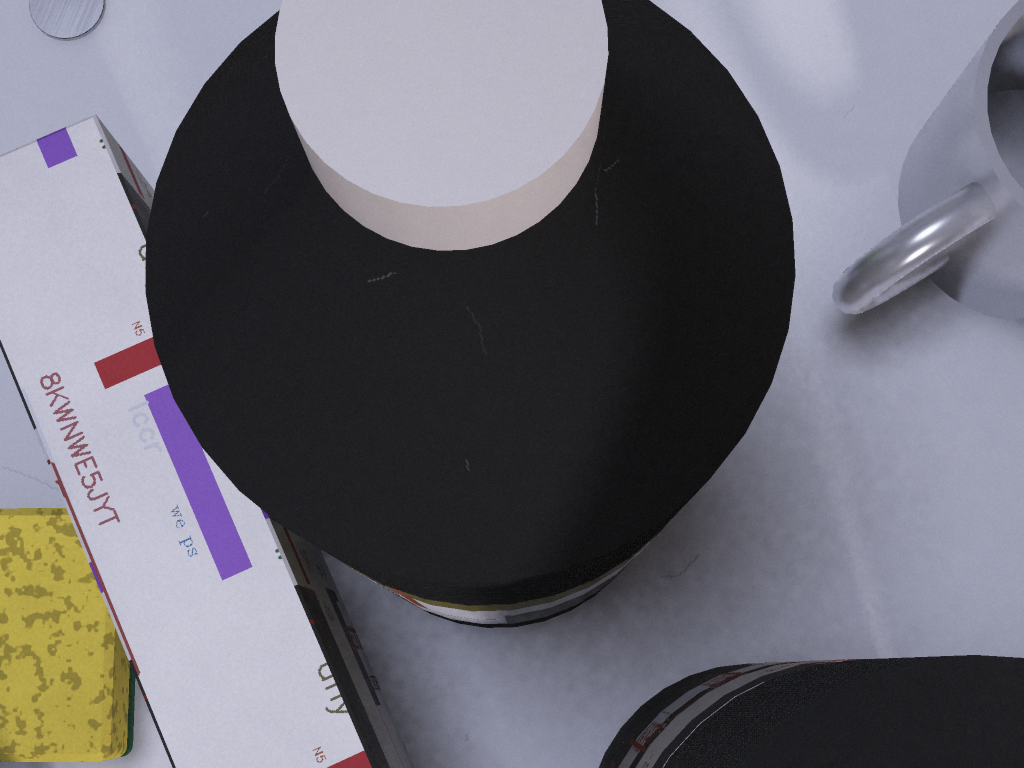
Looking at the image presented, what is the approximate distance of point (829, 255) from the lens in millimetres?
469

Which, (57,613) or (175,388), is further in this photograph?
(57,613)

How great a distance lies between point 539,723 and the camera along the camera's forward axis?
448mm

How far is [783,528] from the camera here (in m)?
0.46

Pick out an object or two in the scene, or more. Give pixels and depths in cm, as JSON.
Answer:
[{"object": "mug", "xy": [976, 189], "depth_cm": 39.9}]

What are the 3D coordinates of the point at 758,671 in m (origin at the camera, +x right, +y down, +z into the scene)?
(0.049, 0.057, 0.339)

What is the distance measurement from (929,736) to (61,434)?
222 mm

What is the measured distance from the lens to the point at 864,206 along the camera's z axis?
0.47 metres

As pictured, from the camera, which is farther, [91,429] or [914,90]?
[914,90]

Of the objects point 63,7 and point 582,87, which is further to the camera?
point 63,7

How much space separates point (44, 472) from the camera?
0.46 metres

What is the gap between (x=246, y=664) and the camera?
1.180 feet

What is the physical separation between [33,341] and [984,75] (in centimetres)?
22.3

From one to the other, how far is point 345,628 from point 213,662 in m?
0.07

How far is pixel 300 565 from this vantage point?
38.6cm

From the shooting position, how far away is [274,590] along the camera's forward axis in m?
0.36

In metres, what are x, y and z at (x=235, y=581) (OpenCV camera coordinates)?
(-0.059, 0.042, 0.363)

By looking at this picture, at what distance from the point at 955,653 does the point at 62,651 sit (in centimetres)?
23.1
